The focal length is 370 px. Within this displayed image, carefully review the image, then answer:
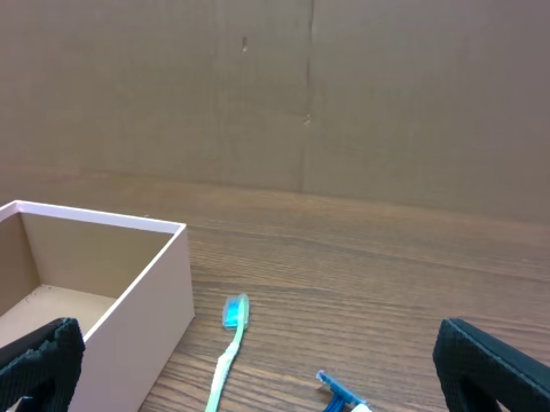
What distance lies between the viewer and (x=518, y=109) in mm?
530

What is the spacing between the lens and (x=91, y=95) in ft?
2.151

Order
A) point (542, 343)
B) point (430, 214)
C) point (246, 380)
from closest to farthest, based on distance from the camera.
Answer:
point (246, 380), point (542, 343), point (430, 214)

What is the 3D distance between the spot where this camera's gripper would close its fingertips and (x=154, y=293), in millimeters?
201

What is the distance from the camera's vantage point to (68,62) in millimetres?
637

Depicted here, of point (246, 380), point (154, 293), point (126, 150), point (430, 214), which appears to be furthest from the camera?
point (126, 150)

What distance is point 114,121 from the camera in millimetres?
669

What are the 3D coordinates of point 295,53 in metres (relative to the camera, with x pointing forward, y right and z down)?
(0.559, 0.030, -0.230)

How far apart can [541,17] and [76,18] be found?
68.3 cm

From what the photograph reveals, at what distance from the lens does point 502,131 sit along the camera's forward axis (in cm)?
54.7

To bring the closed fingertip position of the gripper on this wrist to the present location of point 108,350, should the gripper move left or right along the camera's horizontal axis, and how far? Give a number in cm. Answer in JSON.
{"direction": "left", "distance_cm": 9.7}

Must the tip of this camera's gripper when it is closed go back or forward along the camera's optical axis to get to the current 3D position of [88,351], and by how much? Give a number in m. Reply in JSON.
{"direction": "forward", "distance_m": 0.110}

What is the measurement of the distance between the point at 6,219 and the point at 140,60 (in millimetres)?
376

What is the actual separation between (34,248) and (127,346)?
0.200 metres

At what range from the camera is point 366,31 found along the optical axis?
528 millimetres

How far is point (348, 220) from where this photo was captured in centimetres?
56.6

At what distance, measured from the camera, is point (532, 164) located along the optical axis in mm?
557

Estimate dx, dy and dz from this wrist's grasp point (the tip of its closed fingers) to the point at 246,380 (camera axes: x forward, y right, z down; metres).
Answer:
(0.205, -0.017, 0.107)

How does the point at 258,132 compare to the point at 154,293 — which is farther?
the point at 258,132

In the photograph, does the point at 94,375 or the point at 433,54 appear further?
the point at 433,54

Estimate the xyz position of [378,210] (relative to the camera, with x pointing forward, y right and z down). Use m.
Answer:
(0.599, 0.163, 0.006)

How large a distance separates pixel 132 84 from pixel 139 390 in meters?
0.525

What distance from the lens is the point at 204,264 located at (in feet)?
1.459

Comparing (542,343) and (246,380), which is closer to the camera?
(246,380)

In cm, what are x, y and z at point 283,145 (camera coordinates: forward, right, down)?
(62.5, 1.4, -10.1)

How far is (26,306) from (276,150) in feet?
1.374

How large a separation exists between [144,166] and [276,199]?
0.269 metres
